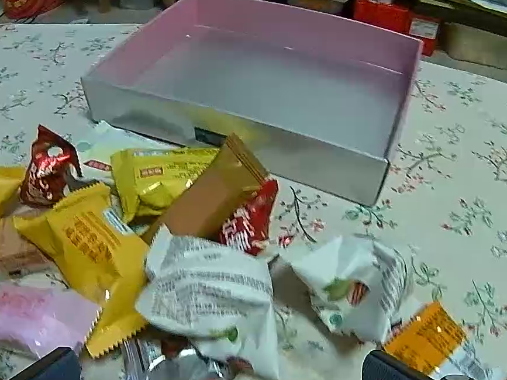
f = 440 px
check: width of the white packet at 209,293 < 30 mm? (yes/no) no
